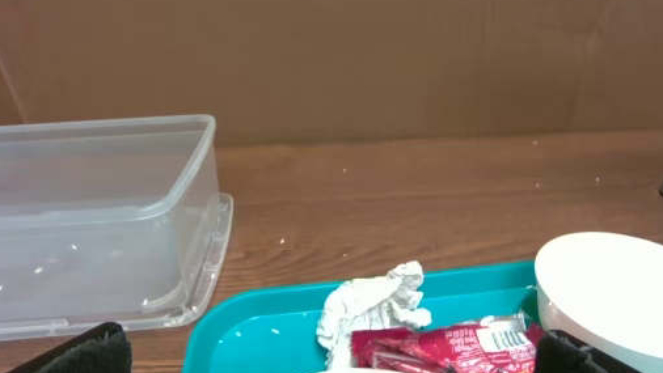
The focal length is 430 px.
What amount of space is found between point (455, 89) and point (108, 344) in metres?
0.570

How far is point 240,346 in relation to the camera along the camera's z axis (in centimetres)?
30.1

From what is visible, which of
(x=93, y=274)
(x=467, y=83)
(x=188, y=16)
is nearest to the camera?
(x=93, y=274)

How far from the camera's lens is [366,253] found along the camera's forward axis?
393 mm

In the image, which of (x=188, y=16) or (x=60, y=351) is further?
(x=188, y=16)

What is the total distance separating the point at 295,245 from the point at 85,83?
396 mm

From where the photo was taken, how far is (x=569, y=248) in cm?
30.6

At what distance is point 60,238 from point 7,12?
420 millimetres

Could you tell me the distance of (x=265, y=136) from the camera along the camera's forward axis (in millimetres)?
619

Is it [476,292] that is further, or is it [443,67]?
[443,67]

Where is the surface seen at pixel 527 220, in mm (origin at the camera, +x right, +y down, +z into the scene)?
(199, 35, 429)

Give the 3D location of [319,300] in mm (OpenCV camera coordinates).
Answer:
(-9, 88, 326)

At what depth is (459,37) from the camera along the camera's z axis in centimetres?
55.3

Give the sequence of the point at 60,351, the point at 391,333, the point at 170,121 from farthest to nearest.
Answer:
1. the point at 170,121
2. the point at 391,333
3. the point at 60,351

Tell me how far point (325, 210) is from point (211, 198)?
4.88 inches

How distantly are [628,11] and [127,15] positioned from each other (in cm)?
63.4

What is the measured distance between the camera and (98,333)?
85 mm

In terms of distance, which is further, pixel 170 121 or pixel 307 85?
pixel 307 85

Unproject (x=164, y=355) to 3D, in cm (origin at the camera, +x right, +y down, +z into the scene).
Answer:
(-11.9, 12.0, 29.9)

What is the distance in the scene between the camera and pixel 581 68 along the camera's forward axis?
0.575 meters

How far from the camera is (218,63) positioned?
22.36 inches

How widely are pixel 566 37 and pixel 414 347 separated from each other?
49.0cm

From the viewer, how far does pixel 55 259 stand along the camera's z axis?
29.4 cm
